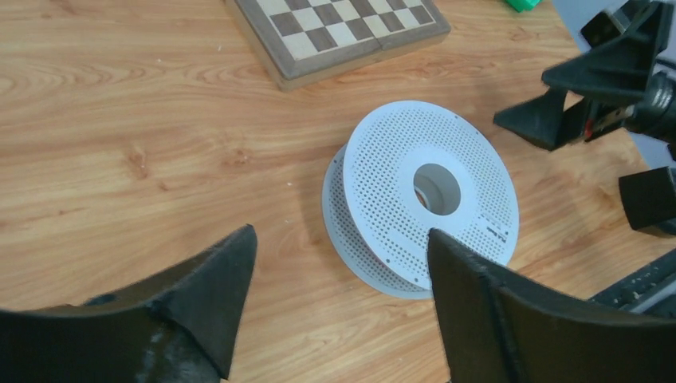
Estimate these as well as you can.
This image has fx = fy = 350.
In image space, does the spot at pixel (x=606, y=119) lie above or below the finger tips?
In the photo, the spot at pixel (x=606, y=119) is above the finger tips.

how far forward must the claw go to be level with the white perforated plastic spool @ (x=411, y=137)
18.1 cm.

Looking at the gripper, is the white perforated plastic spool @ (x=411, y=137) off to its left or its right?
I'd say right.

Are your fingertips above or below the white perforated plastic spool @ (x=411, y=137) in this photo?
In the photo, the fingertips are below the white perforated plastic spool @ (x=411, y=137).

